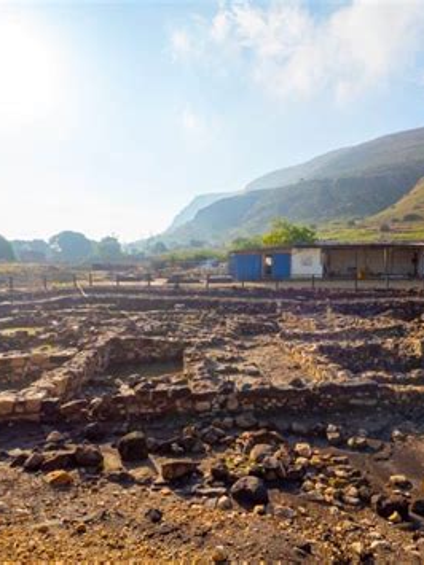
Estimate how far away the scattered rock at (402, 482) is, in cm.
636.9
